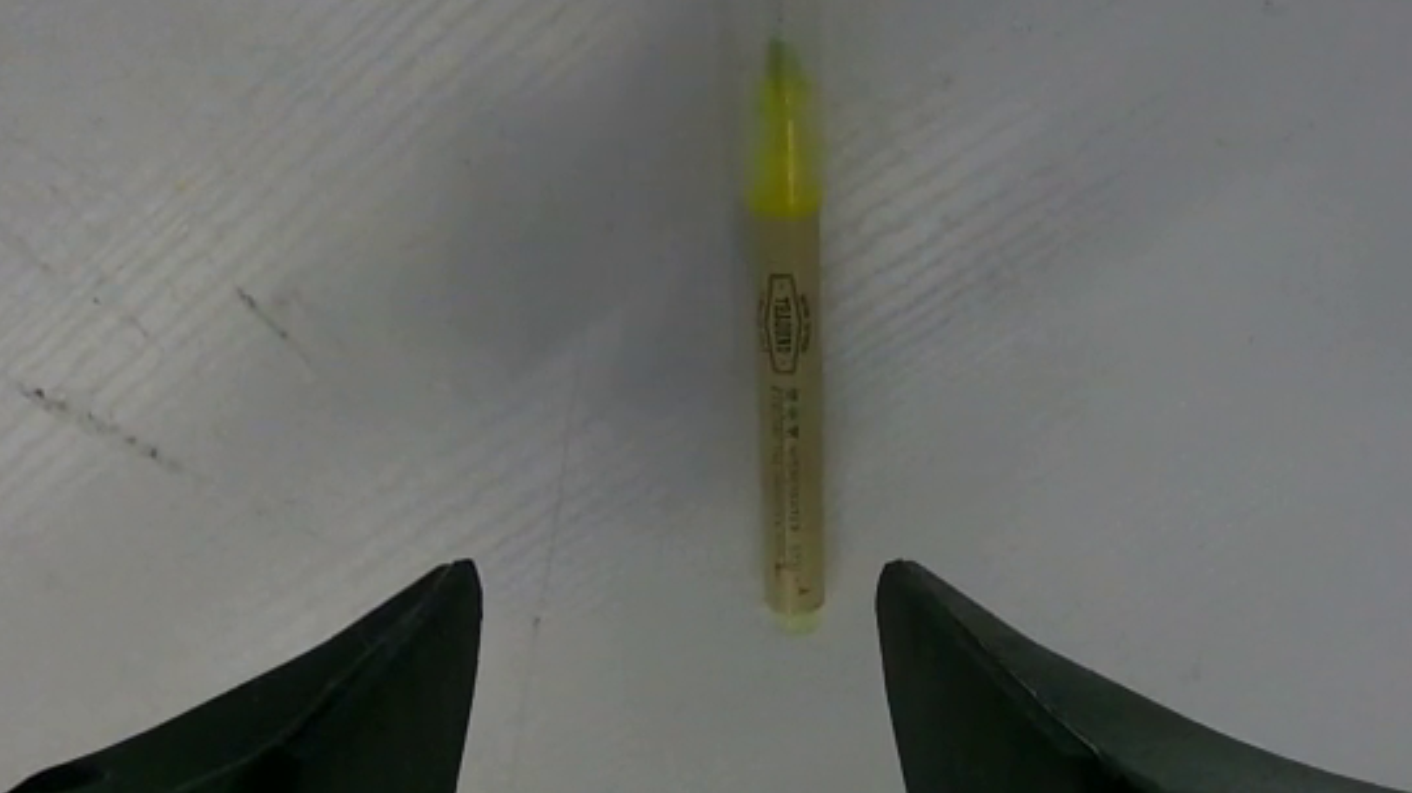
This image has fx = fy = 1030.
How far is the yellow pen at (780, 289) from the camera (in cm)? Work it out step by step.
True span ≈ 1.1 cm
Endpoints: (756, 289), (819, 289)
Apparent span = 819 - 756 = 63 px
Depth = focal length × true span / apparent span = 1030 × 1.1 / 63 = 18.0 cm
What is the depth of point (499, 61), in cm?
16.0
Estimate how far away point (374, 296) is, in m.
0.17
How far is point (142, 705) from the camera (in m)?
0.21
